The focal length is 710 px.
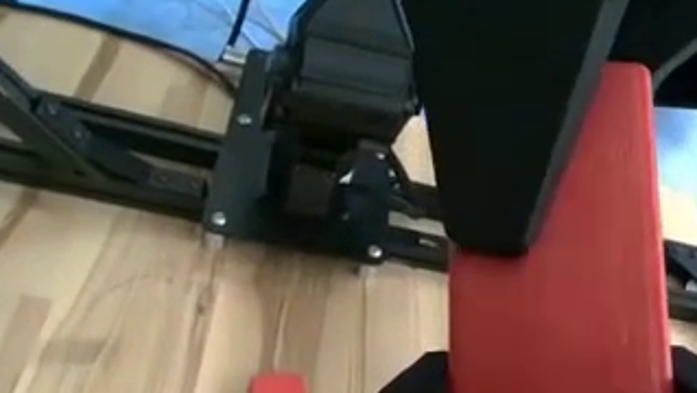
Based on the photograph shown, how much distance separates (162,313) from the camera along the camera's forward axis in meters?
0.46

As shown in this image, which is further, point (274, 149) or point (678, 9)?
point (274, 149)

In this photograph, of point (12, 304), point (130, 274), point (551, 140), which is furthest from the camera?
point (130, 274)

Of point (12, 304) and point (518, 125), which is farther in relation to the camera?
point (12, 304)

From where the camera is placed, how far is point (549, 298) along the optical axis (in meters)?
0.09

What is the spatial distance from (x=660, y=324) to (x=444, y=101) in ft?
0.13

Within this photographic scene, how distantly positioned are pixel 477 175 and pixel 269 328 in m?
0.40

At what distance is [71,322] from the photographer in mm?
445

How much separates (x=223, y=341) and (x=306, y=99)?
159 millimetres

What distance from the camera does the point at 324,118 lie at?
0.46 meters

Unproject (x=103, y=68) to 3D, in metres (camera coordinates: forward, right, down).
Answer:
(0.615, -0.187, -0.099)

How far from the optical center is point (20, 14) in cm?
63.6

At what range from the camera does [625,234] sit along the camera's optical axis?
9.2cm

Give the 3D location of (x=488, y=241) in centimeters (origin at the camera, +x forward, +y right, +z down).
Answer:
(9.2, 1.9, 0.6)

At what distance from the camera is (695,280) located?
582 millimetres

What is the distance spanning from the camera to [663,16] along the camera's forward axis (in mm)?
129

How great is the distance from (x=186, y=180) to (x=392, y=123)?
0.16 m

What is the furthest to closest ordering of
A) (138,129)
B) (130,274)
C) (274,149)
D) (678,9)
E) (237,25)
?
(237,25)
(138,129)
(274,149)
(130,274)
(678,9)

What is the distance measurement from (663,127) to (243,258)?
249.8 centimetres

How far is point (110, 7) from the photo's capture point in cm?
67.1

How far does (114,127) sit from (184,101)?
0.262ft

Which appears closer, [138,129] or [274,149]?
[274,149]

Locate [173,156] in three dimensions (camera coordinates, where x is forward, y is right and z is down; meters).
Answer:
(0.551, -0.122, -0.028)
